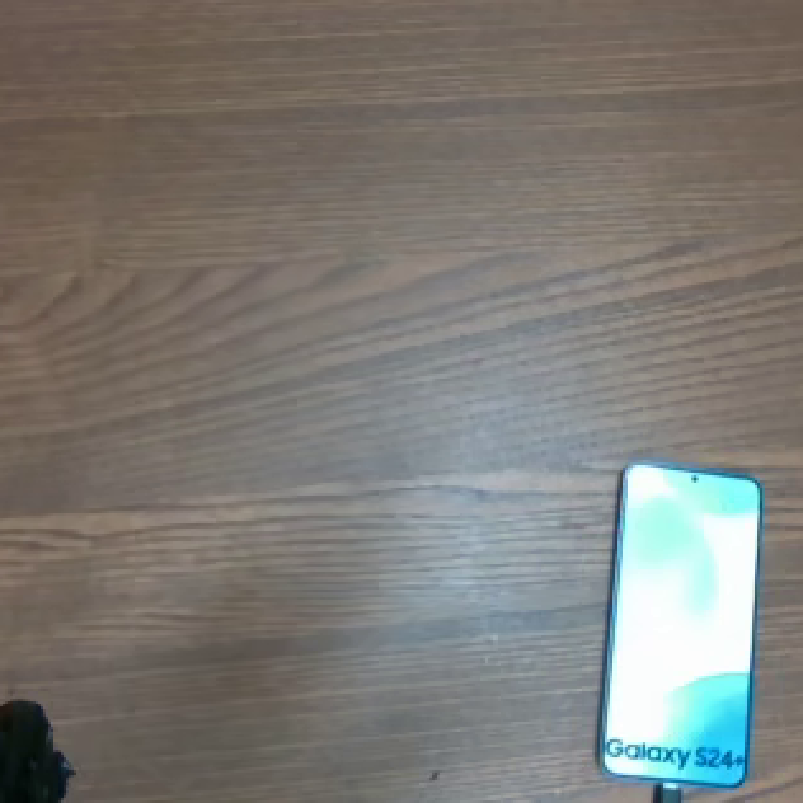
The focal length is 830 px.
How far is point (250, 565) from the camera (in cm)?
40.9
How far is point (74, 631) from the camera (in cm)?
39.5
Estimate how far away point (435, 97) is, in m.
0.463
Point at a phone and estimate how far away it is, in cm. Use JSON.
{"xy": [677, 702], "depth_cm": 41.3}
